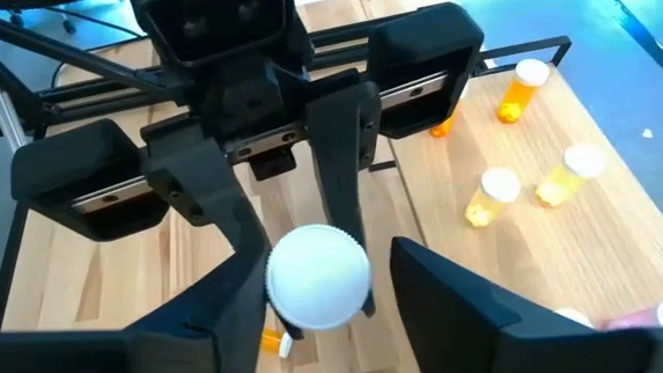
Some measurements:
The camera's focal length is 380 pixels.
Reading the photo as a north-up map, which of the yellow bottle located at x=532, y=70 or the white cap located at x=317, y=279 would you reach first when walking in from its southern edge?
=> the white cap
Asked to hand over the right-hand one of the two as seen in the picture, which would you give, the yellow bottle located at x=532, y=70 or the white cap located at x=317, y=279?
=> the yellow bottle
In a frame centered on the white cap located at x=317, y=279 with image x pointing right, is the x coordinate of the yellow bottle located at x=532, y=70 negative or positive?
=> positive
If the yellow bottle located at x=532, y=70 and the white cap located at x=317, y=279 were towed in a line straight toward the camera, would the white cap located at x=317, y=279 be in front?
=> yes
